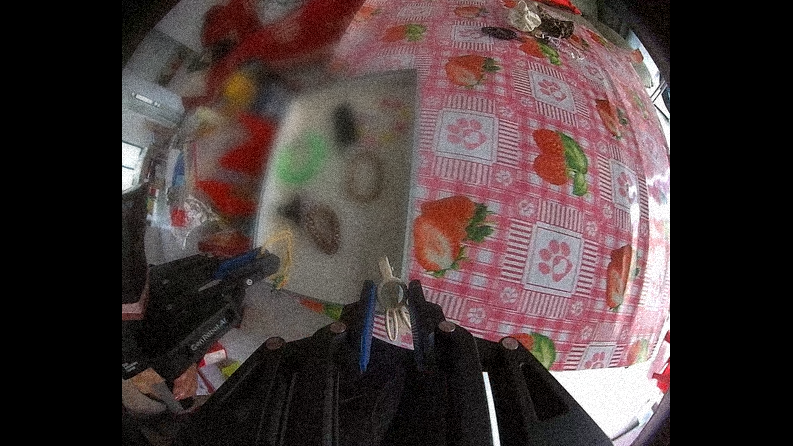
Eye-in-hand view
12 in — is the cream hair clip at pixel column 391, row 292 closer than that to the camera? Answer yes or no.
Yes
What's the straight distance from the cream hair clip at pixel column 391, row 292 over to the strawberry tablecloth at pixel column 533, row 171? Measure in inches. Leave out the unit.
8.0
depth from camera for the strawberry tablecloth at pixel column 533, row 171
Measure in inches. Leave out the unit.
7.5
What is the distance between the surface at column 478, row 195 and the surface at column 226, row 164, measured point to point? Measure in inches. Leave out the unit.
21.6
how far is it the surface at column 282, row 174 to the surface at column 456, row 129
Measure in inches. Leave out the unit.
9.6
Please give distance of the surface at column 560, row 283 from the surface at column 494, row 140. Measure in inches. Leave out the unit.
7.1
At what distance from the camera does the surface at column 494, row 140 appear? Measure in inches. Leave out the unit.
8.2
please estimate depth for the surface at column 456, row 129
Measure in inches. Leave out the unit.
8.7
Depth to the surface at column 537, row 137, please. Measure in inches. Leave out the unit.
7.5
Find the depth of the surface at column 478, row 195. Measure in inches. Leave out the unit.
8.2
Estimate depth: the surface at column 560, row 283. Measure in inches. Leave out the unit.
6.8
